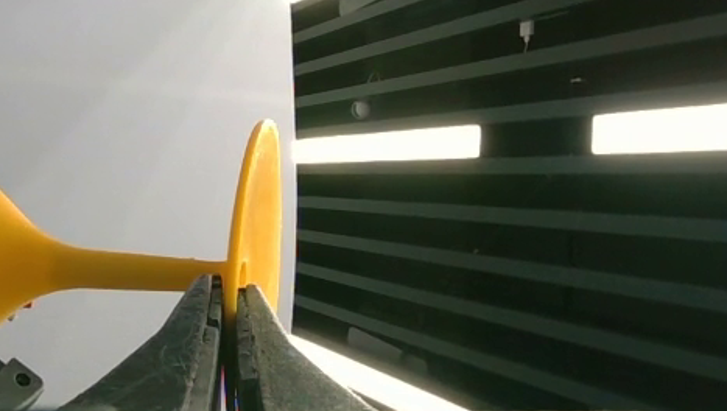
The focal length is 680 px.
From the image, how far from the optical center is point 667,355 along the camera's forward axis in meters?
1.917

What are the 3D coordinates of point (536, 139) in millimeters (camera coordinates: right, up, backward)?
(510, 201, -2181)

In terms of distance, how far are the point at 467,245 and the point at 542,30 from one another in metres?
0.722

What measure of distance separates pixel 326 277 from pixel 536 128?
113.3cm

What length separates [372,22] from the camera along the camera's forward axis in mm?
2727

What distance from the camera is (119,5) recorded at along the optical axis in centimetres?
76.6

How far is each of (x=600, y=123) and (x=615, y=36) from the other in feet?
0.782

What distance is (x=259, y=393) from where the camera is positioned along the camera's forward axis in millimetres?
83

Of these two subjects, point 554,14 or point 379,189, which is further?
point 379,189

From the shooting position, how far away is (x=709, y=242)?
1.850 metres

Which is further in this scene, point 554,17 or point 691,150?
point 554,17

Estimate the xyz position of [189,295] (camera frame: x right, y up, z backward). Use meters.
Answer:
(-0.034, -0.017, -0.126)

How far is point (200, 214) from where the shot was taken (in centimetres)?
81.9

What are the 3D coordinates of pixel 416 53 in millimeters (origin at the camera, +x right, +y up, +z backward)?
(186, 571, -2621)

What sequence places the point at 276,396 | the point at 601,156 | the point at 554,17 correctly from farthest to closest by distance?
the point at 554,17, the point at 601,156, the point at 276,396

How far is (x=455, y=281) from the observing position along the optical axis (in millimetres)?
2419

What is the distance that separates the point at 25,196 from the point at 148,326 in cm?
21.3

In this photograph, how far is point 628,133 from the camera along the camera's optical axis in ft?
6.527

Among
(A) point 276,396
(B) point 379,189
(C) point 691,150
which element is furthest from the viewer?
(B) point 379,189

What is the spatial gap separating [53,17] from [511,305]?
181.6 centimetres

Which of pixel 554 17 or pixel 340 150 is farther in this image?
pixel 340 150

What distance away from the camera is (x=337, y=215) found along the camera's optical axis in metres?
2.875

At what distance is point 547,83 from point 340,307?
1217 mm
